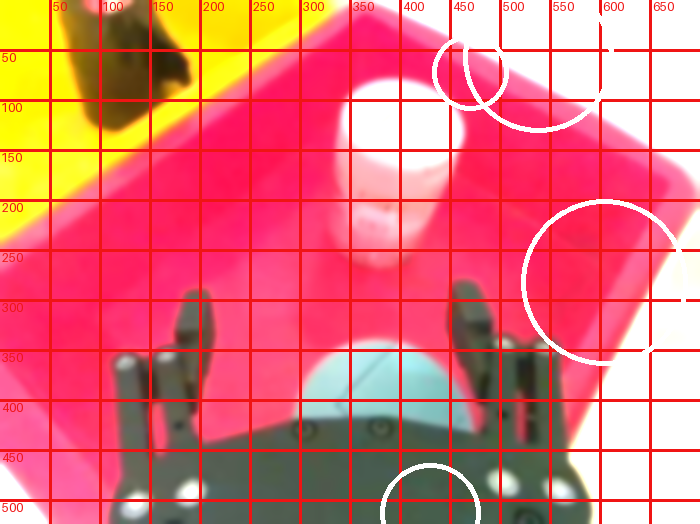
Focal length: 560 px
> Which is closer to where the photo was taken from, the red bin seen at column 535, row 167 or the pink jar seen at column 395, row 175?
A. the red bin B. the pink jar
B.
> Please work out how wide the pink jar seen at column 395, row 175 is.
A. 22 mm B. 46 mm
B.
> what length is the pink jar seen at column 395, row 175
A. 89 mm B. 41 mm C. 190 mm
A.
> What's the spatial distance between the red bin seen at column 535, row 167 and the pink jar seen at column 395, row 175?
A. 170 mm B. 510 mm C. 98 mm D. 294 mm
C.
